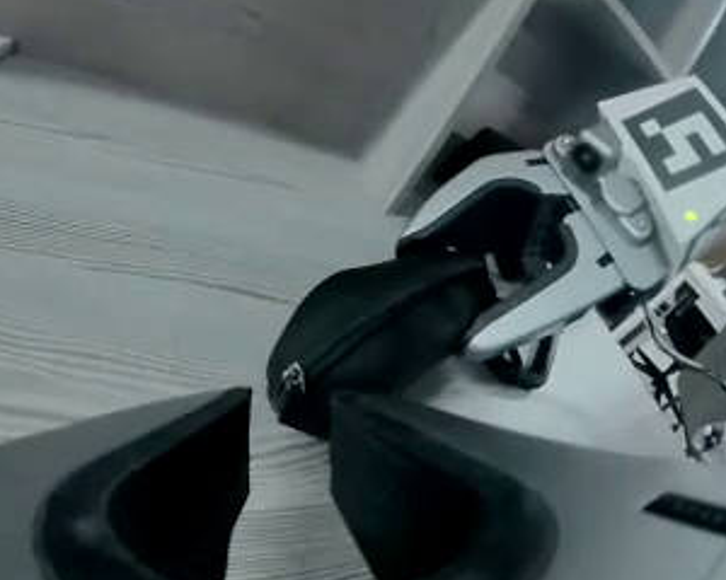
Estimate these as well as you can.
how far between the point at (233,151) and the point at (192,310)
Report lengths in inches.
7.1
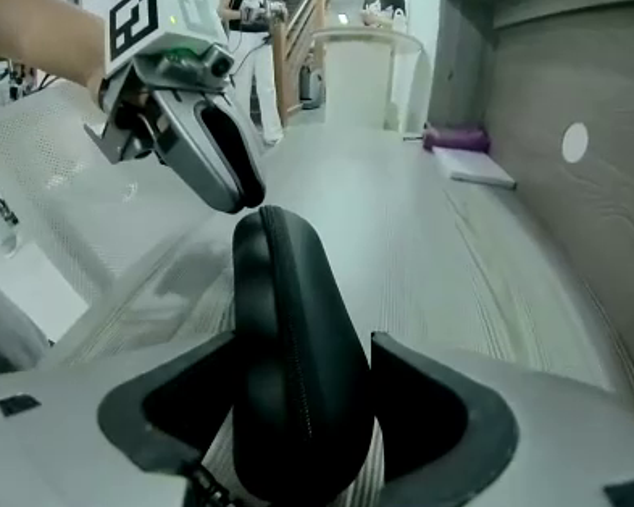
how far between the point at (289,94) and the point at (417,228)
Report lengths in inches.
124.7
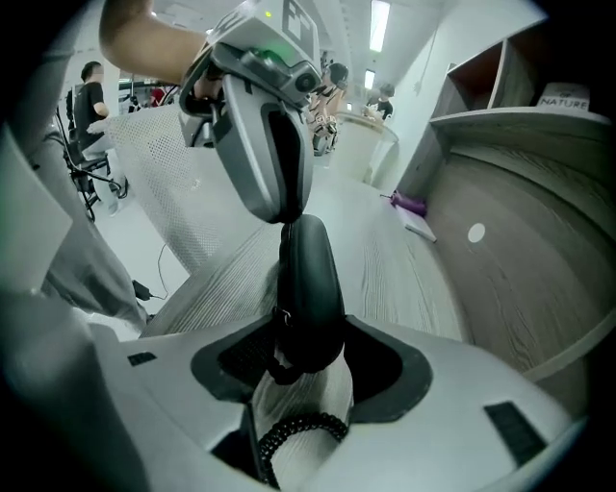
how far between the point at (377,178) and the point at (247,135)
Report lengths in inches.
64.9
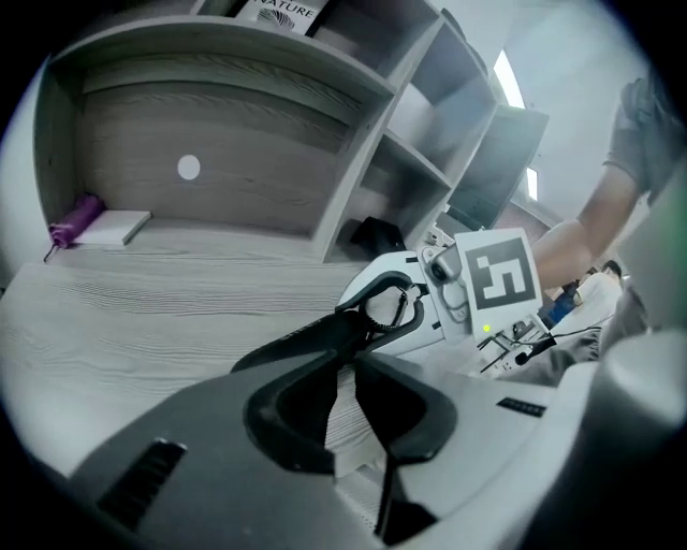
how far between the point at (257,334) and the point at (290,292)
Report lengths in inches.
3.5
